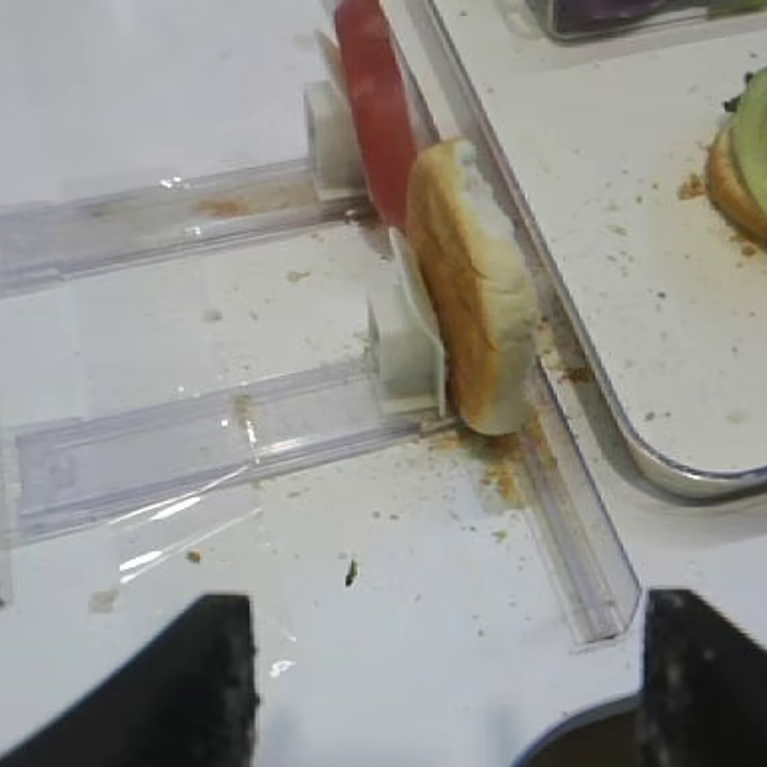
Relative to the gripper's fingertips, the tomato slice at pixel column 372, row 110 is positioned 0.021 m left, 0.051 m up and 0.229 m forward.
